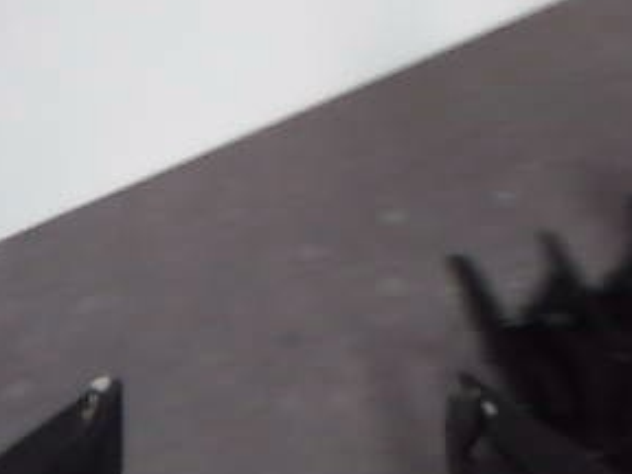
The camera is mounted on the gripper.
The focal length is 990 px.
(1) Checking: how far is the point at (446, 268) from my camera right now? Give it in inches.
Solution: 26 in
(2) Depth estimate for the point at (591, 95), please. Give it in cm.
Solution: 75 cm
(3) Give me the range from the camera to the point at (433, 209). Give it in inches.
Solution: 28 in
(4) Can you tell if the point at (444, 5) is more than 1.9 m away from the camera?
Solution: no
